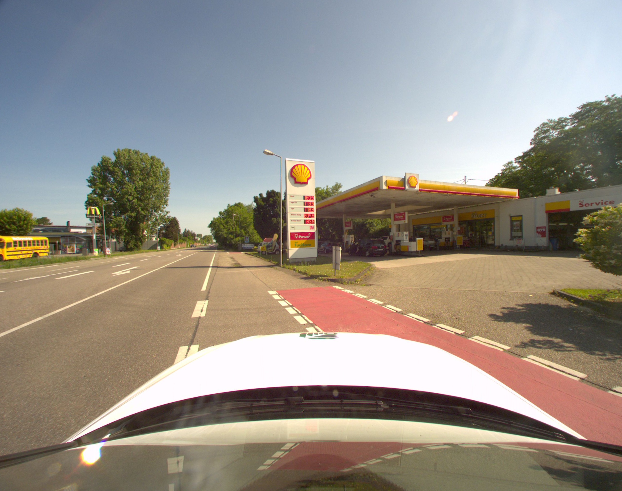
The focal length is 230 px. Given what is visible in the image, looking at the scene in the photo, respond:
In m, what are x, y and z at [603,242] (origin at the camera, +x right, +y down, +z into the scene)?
(5.87, -0.03, 4.74)

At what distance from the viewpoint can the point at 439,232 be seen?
28.7 meters

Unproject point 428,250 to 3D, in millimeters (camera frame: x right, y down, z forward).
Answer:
(12019, 723, 24788)

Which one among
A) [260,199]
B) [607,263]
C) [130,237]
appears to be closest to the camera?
[607,263]

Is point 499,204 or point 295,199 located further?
point 499,204

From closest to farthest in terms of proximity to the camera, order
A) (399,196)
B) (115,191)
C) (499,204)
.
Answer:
(399,196), (499,204), (115,191)

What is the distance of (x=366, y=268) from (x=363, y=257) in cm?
773

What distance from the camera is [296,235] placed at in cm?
1579

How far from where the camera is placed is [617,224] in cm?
468

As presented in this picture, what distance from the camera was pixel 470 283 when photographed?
8.79 metres

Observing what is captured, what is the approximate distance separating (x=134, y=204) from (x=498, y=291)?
6839 centimetres

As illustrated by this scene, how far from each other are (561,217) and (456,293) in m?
20.9

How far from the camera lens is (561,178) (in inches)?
1507

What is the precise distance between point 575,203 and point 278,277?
22.9 m

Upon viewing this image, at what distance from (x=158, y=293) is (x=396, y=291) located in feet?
24.6

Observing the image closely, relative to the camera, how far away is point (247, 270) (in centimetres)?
1341

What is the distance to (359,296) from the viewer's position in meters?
6.74

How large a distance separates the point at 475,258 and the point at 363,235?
31.1 meters

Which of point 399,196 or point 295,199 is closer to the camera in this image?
point 295,199

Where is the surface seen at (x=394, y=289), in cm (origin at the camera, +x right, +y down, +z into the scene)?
(274, 153, 803)

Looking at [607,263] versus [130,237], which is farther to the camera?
[130,237]

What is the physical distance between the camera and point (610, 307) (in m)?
4.84

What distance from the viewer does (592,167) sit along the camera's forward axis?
3007cm
